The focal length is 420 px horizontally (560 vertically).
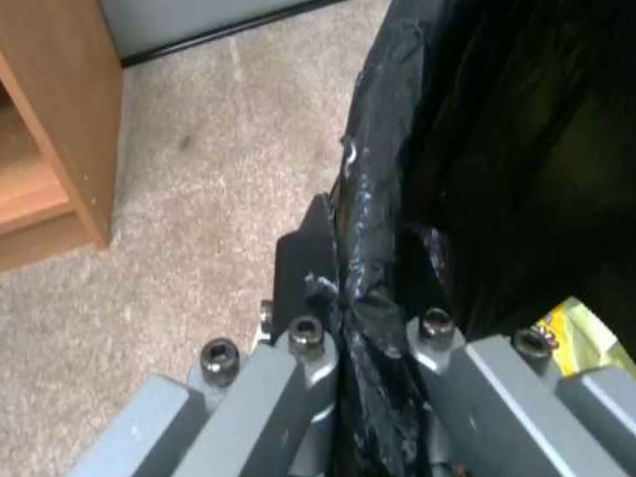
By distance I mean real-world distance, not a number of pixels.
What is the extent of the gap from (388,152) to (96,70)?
1.863ft

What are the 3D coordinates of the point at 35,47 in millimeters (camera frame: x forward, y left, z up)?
(390, 280, 142)

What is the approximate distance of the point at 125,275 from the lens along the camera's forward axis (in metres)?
0.460

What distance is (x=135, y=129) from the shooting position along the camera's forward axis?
1.949 ft

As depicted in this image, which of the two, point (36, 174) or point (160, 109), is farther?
point (160, 109)

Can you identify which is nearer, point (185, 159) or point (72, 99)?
point (72, 99)

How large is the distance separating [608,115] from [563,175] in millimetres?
26

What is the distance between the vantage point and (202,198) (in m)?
0.512

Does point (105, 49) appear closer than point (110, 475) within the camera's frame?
No

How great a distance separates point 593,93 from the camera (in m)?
0.187

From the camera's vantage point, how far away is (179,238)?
0.482 meters

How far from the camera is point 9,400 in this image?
397 mm

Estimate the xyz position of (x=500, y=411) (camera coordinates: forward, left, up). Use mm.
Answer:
(81, -34, -24)

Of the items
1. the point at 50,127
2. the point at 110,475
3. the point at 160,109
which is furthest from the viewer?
the point at 160,109

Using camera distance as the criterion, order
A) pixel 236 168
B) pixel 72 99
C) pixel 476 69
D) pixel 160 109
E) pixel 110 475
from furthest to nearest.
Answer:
pixel 160 109
pixel 236 168
pixel 72 99
pixel 476 69
pixel 110 475

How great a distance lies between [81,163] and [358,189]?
0.439m

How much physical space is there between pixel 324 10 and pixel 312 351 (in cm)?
68.1

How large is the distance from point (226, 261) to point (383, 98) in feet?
1.194

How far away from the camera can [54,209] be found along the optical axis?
1.438ft

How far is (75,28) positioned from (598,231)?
0.563 meters

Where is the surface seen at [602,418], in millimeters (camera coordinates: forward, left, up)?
(82, -53, -25)

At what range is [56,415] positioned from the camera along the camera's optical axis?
1.256 ft

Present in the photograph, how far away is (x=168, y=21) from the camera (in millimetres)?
658
